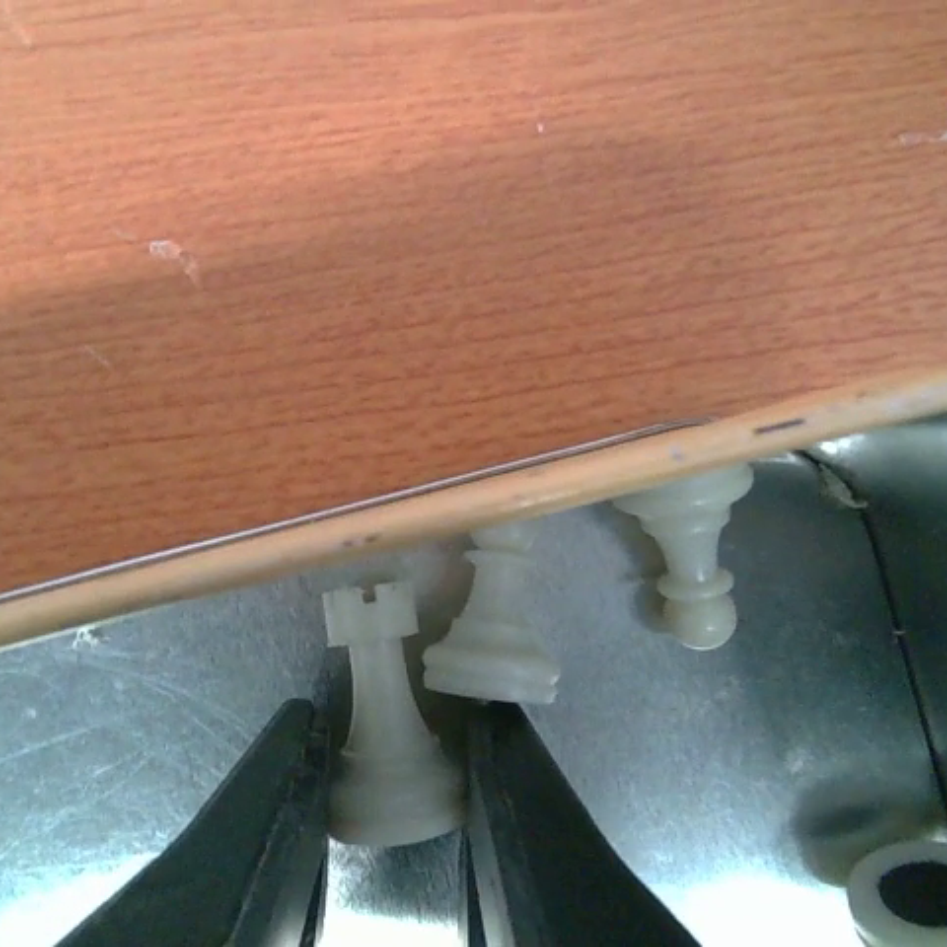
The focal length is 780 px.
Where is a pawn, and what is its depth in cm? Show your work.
Location: (683, 513)
Edge pixels: (681, 479), (728, 638)
Size in the image = sqrt((728 - 681)^2 + (638 - 479)^2) = 166 px
True size ≈ 2.0 cm
Distance = focal length * true size / size in the image = 780 * 2.0 / 166 = 9.4 cm
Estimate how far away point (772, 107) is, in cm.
10.4
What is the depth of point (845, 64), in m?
0.10
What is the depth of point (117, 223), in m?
0.11
